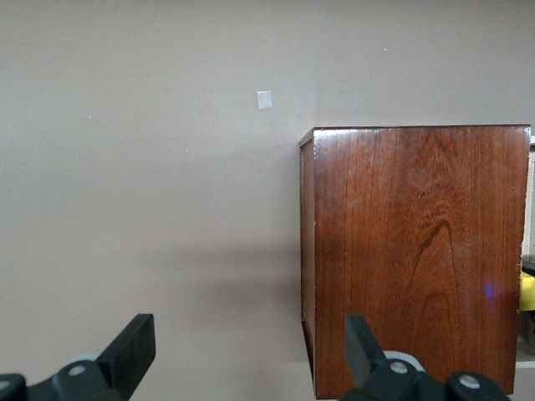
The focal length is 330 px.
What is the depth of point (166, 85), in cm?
56.9
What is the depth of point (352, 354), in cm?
13.6
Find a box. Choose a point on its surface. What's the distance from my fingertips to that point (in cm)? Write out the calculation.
Where the fingertips would meet: pixel (249, 326), depth ≈ 16.4 cm
Box: pixel (418, 251), depth ≈ 39.0 cm
Ahead = object depth - fingertip depth = 39.0 - 16.4 = 22.6 cm
Right of the fingertips ≈ 19.0 cm
Down from the fingertips ≈ -0.4 cm
Total distance = √(ahead² + right² + down²) = √(22.6² + 19.0² + (-0.4)²) = 29.5 cm
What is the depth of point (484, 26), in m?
0.56
